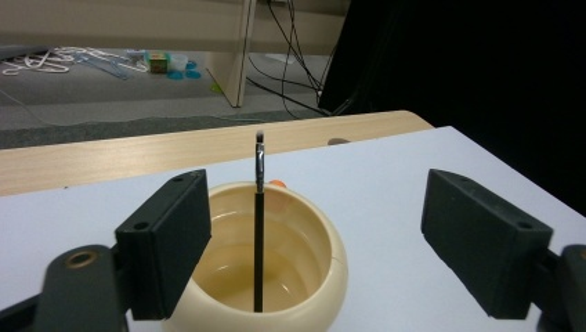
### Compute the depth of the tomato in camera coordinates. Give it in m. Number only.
No tomato in this image

### Any black pen in view?
Yes

### In this picture, how far from the camera is the surface at [389, 313] (m)? Number only.
0.249

### Estimate the distance that separates the surface at [194, 20] and the surface at [156, 72]. Give it in m. Number only.
0.668

